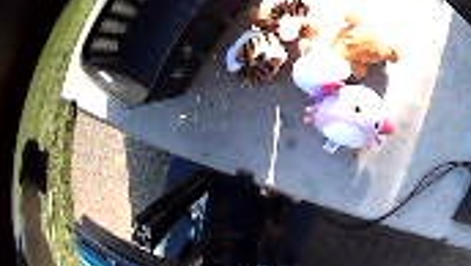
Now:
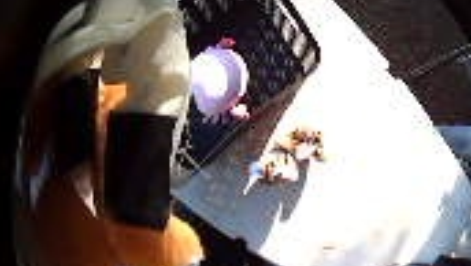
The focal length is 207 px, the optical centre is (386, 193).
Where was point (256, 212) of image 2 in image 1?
[253, 132]
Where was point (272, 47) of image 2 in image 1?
out of view
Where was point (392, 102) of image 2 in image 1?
out of view
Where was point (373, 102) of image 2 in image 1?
out of view
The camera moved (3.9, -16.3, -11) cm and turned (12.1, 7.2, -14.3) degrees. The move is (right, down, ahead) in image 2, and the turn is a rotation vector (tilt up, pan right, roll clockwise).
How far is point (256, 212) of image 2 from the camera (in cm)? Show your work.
In image 1: (253, 132)
Lens distortion: too large to triangulate
Depth ≈ 44.7 cm
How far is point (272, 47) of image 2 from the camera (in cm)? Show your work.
In image 1: out of view, so can't triangulate
Depth ≈ 34.9 cm
